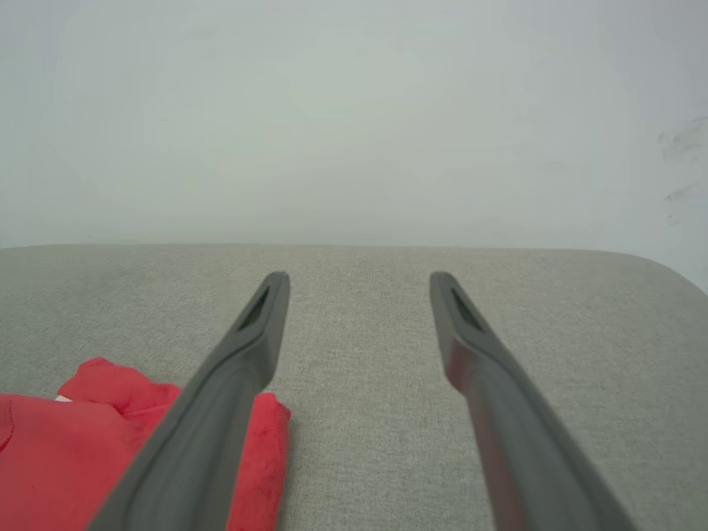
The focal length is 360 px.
[request] Which one is more in the foreground, the garment @ (54, 456) or the spot at pixel (163, 68)?
[reply] garment @ (54, 456)
[request] Tell me the distance between the camera and the spot at pixel (571, 149). I need it in millimetres. Number only.
[reply] 562
[request] dist the garment @ (54, 456) to the spot at pixel (515, 445)? I need it in millimetres. Number only.
[reply] 298
[request] Say the depth of the spot at pixel (13, 122). I need it in millimetres. Number only.
[reply] 658
[request] ok so the spot at pixel (699, 464) and the spot at pixel (515, 445), which one is further away from the camera in this shot
[reply] spot at pixel (699, 464)
